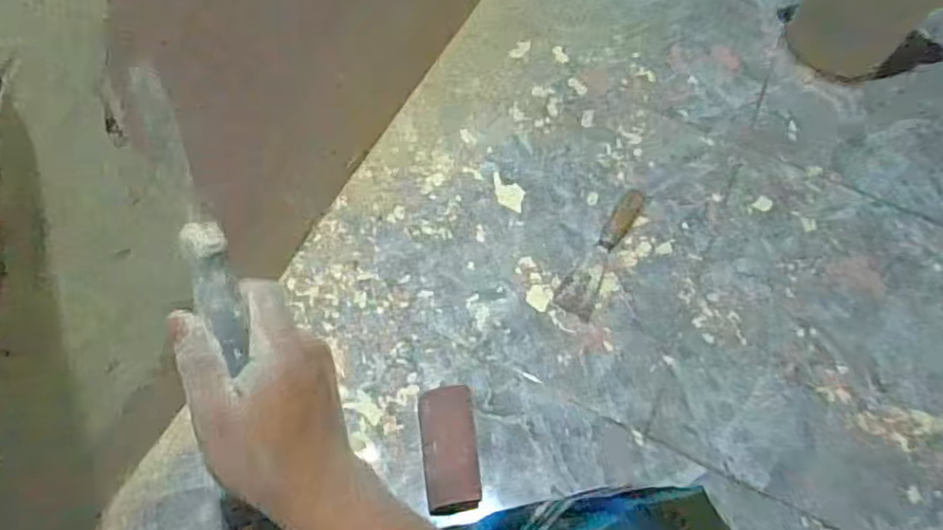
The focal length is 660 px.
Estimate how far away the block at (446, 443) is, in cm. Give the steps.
Edges: (442, 386), (456, 515)
Actual size ≈ 11.7 cm
Size in pixels = √((456 - 442)² + (515 - 386)²) = 130 px
Depth = focal length × actual size / size in pixels = 660 × 11.7 / 130 = 59.4 cm
